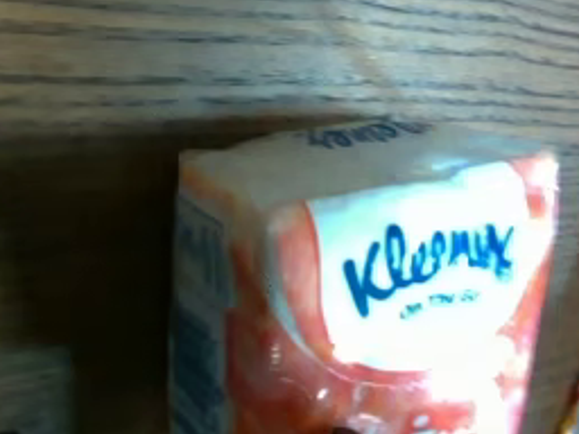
Q1. How far away from the viewer does the small red Kleenex tissue pack at pixel (383,322) sit? Use centimeters. A rough figure will do.
A1. 9

Q2. In three-dimensional space, how far apart are the spot at pixel (66,308) and the spot at pixel (317,360)? Use centimeters. A rough figure will do.
A2. 4

Q3. Need depth of the spot at pixel (528,301) from the camera. Use centimeters. A rough figure will do.
A3. 10

Q4. What distance is the spot at pixel (317,360) from the camera at? Use centimeters. A rough figure will do.
A4. 9

Q5. So how far away from us is the spot at pixel (417,179) in this picture? Use centimeters. A rough figure will do.
A5. 9

Q6. Work out how far the spot at pixel (229,35) is from the camera's viewpoint. Use centimeters. A rough figure will do.
A6. 10

Q7. Quick sanity check: the spot at pixel (310,129) more than 6cm out from the camera? Answer yes or no.
A7. Yes

